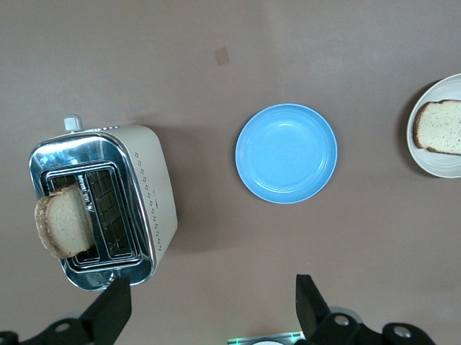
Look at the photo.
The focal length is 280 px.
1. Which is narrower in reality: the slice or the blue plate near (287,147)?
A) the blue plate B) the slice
B) the slice
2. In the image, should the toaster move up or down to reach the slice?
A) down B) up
A) down
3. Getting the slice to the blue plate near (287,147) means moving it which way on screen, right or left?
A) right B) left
A) right
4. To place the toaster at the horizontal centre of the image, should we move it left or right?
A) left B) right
B) right
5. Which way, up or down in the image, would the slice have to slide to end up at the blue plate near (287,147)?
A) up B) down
A) up
